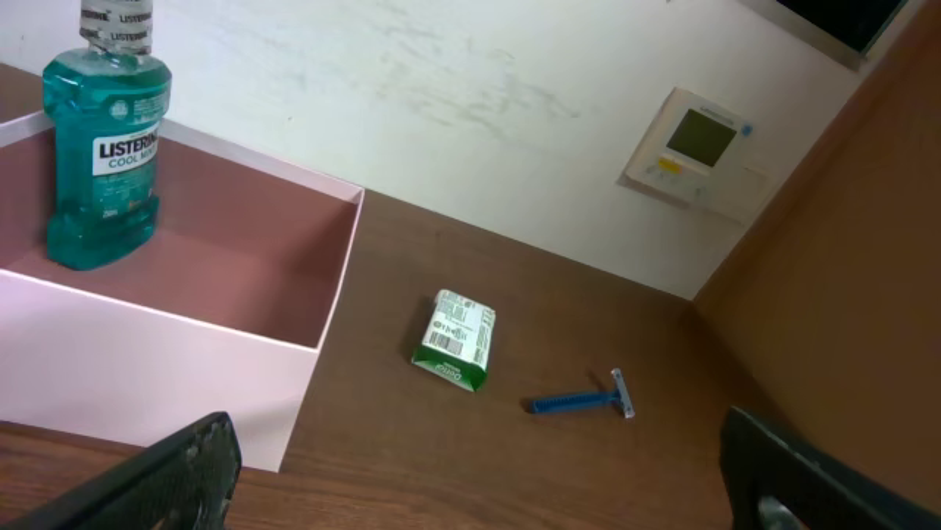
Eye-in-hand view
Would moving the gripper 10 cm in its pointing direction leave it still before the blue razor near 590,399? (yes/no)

yes

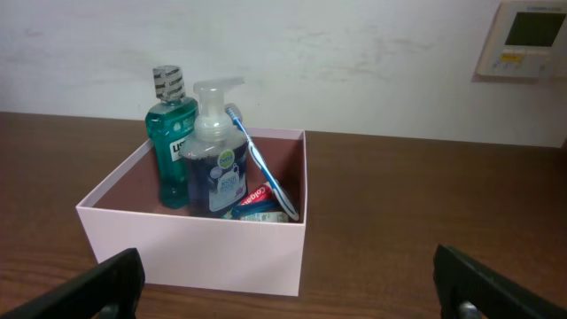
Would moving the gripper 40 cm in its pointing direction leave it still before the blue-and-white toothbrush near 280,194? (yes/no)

no

